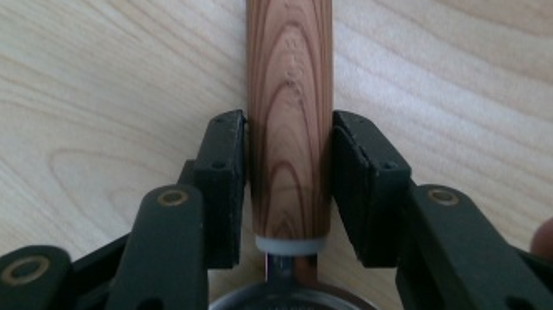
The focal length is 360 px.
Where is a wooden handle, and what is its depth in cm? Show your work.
Pixel: (289, 38)
Endpoints: (249, 85), (331, 85)
Size in the image = 331 - 249 = 82 px
Real size ≈ 2.0 cm
Depth = focal length × real size / size in the image = 360 × 2.0 / 82 = 8.8 cm
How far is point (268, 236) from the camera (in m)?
0.09
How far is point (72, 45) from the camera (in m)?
0.11
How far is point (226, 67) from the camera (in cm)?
10.9
